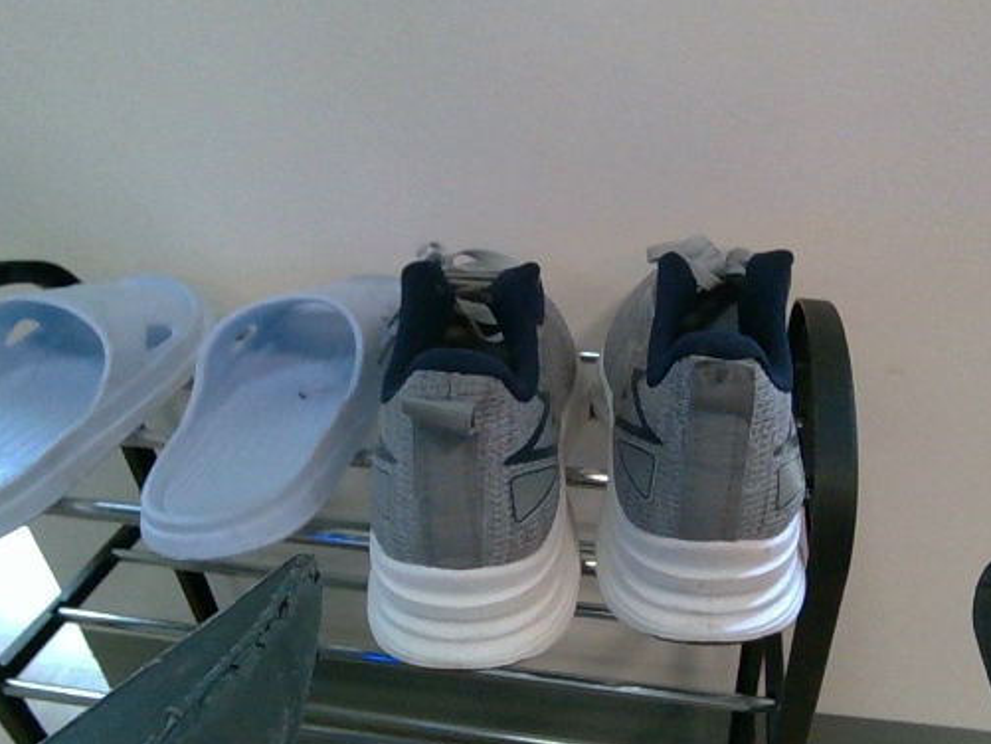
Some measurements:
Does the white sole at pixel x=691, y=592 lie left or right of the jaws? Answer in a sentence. Horizontally, the white sole at pixel x=691, y=592 is offset from the gripper to the right.
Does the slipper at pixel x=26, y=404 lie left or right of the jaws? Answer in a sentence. Horizontally, the slipper at pixel x=26, y=404 is offset from the gripper to the left.
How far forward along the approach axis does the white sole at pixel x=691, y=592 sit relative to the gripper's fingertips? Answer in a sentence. Moving straight along its axis, the tool tip reaches the level of the white sole at pixel x=691, y=592 after 133 millimeters.
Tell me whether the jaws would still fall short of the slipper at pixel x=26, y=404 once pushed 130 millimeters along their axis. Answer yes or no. Yes
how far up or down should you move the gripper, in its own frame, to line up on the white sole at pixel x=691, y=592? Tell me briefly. Go 128 millimeters down.
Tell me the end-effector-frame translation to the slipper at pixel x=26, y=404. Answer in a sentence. It's 303 millimeters left, 136 millimeters down and 279 millimeters forward in the gripper's frame.
